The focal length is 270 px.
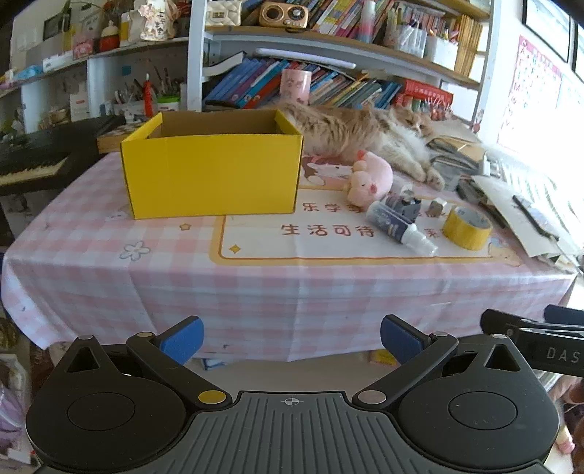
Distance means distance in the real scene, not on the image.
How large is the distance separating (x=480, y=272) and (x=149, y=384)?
419 millimetres

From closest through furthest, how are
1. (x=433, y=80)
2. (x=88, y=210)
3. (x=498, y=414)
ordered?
(x=498, y=414) < (x=88, y=210) < (x=433, y=80)

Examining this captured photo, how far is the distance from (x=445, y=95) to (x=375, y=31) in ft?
1.152

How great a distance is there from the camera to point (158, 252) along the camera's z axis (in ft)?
0.970

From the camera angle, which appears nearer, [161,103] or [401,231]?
[401,231]

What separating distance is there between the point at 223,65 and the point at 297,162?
55.1cm

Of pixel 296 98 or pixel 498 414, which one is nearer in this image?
pixel 498 414

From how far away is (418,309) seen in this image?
1.151 ft

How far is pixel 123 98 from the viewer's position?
72.9 centimetres

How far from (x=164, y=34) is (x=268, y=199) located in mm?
661

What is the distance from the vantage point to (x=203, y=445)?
0.043m

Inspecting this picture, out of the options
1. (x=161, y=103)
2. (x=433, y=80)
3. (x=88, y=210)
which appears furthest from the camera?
(x=433, y=80)

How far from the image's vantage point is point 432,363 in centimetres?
7.1

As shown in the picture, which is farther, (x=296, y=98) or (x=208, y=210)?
(x=296, y=98)

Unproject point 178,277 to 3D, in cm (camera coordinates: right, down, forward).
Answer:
(-12.6, 2.9, 28.0)

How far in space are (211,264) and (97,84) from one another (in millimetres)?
905

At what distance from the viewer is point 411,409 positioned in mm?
53

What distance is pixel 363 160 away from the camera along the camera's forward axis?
418 mm

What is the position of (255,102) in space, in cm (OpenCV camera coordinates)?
(-11.7, -46.0, 74.8)

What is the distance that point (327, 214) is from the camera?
40.0 cm

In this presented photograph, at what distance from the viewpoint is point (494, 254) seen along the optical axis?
37.9 centimetres

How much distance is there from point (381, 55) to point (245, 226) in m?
0.761

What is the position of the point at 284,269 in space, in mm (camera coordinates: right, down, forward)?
(-9, 20, 299)
